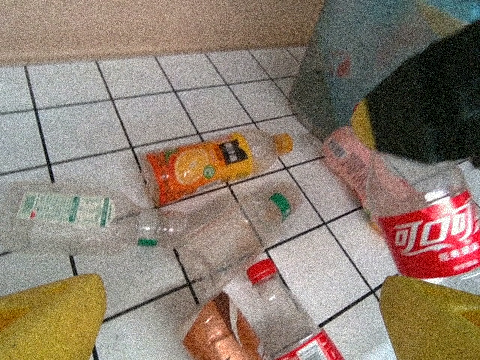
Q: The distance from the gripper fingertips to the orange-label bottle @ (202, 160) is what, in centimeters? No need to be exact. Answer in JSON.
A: {"result_cm": 26}
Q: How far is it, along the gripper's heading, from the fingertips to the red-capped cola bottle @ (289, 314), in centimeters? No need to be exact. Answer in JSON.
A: {"result_cm": 13}
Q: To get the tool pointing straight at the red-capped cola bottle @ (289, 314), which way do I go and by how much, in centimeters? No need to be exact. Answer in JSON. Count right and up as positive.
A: {"right_cm": 5, "up_cm": -17}
